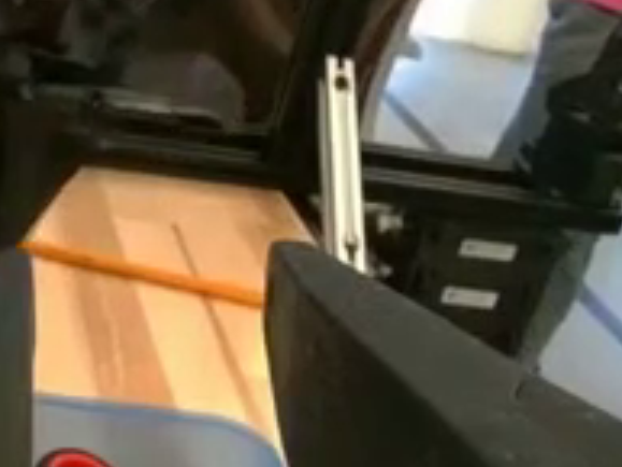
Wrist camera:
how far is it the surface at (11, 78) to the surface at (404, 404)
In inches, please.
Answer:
~14.3 inches
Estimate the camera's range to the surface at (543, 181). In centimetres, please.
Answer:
~89.4 centimetres
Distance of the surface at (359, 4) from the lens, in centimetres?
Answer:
~73.3 centimetres
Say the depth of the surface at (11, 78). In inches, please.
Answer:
~16.2 inches
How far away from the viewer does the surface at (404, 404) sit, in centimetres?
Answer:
~7.9 centimetres
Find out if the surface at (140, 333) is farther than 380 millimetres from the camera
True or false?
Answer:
True
